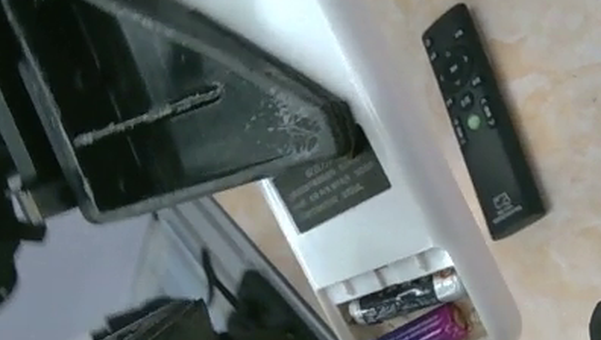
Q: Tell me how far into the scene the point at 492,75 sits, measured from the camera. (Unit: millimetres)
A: Roughly 401 mm.
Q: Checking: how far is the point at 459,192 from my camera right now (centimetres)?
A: 15.7 cm or so.
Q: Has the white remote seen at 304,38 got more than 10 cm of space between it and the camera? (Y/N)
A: Y
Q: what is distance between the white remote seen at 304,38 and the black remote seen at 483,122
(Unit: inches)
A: Around 10.1 in.
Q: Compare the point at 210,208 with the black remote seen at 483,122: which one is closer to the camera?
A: It's the black remote seen at 483,122.
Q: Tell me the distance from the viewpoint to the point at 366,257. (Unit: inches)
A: It's roughly 6.6 in from the lens.
